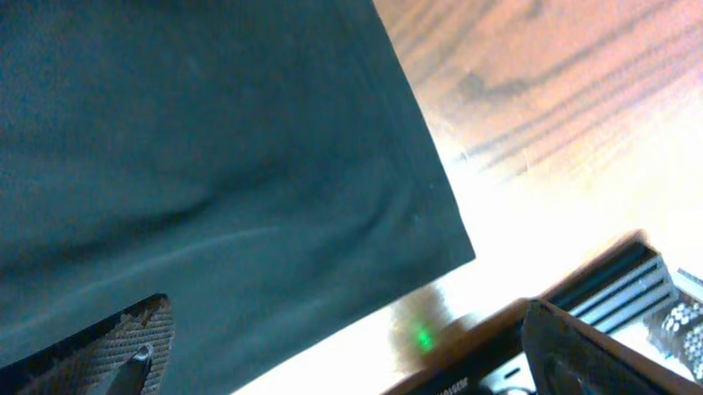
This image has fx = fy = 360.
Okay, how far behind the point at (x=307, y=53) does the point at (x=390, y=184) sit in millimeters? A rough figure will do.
Behind the point at (x=307, y=53), at a greater camera distance, sits the point at (x=390, y=184), by 40 mm.
